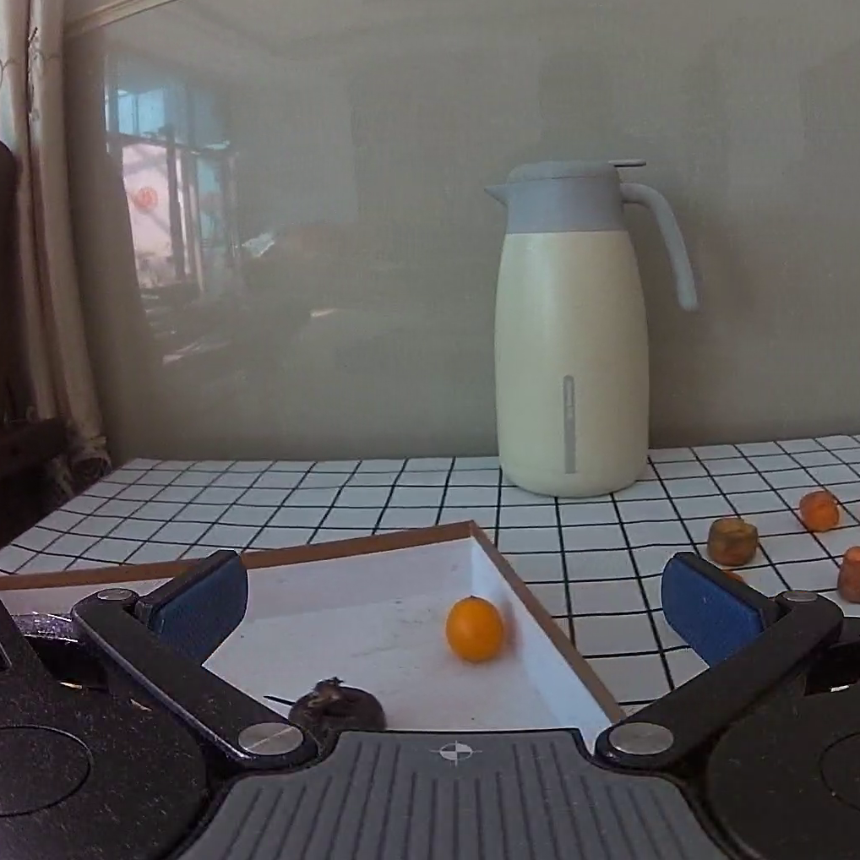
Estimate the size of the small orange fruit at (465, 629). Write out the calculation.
True size ≈ 3.0 cm
Edge pixels: (445, 629), (503, 629)
Apparent size = 503 - 445 = 58 px
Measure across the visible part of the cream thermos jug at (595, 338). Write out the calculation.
True size ≈ 26.7 cm
Edge pixels: (588, 162), (602, 493)
Apparent size = sqrt((602 - 588)^2 + (493 - 162)^2) = 331 px
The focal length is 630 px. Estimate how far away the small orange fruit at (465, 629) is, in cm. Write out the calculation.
Depth = focal length * true size / apparent size = 630 * 3.0 / 58 = 32.6 cm
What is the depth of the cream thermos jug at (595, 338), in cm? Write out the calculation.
Depth = focal length * true size / apparent size = 630 * 26.7 / 331 = 50.8 cm
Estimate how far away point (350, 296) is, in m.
0.638
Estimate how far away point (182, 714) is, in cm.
6.4
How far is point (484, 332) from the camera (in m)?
0.632
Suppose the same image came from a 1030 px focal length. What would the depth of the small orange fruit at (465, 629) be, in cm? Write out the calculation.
Depth = focal length * true size / apparent size = 1030 * 3.0 / 58 = 53.3 cm
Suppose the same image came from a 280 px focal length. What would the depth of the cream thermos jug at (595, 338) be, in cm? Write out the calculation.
Depth = focal length * true size / apparent size = 280 * 26.7 / 331 = 22.6 cm
